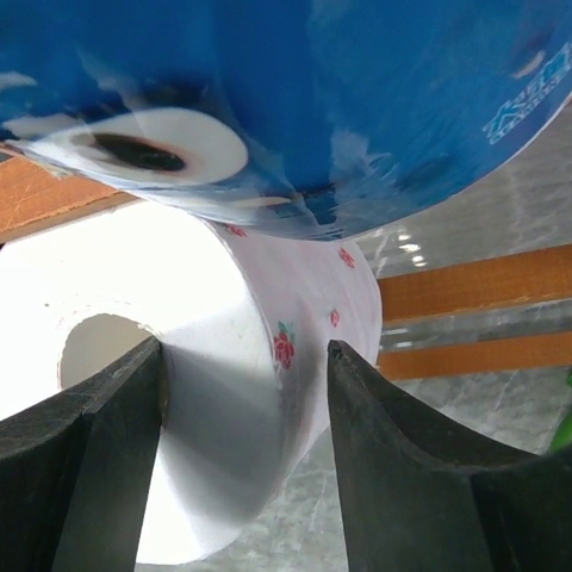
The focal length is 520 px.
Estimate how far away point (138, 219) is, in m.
0.135
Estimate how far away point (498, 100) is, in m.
0.062
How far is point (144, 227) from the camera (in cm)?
13.4
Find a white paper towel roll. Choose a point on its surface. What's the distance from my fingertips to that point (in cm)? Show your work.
Where the fingertips would meet: pixel (245, 348), depth ~ 14.9 cm
White paper towel roll: pixel (243, 298), depth ~ 12.7 cm
Forward = object depth - fingertip depth = 12.7 - 14.9 = -2.2 cm
Right of the fingertips ~ 0.0 cm
Down from the fingertips ~ -1.5 cm
Distance = sqrt(forward**2 + right**2 + down**2) = sqrt((-2.2)**2 + 0.0**2 + (-1.5)**2) = 2.7 cm
